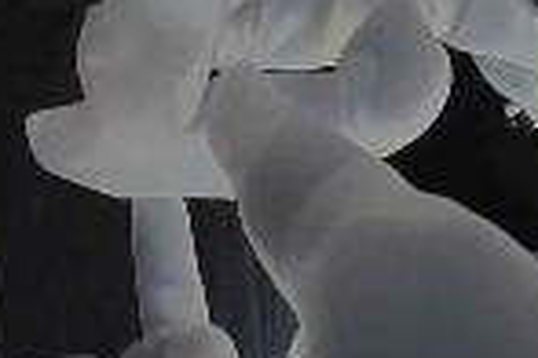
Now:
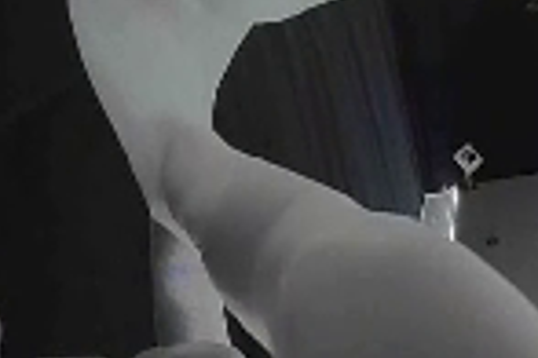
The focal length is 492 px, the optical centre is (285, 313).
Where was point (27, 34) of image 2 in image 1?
out of view
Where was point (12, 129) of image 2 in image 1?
out of view
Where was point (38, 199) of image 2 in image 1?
out of view
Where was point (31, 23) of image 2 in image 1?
out of view
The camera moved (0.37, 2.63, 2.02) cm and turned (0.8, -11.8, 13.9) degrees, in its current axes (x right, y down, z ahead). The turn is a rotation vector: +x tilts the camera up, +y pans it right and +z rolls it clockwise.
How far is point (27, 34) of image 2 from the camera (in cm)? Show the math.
Match in image 1: out of view, so can't triangulate
Depth by eye ≈ 61.4 cm
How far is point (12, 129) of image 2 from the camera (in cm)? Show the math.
Match in image 1: out of view, so can't triangulate
Depth by eye ≈ 60.2 cm
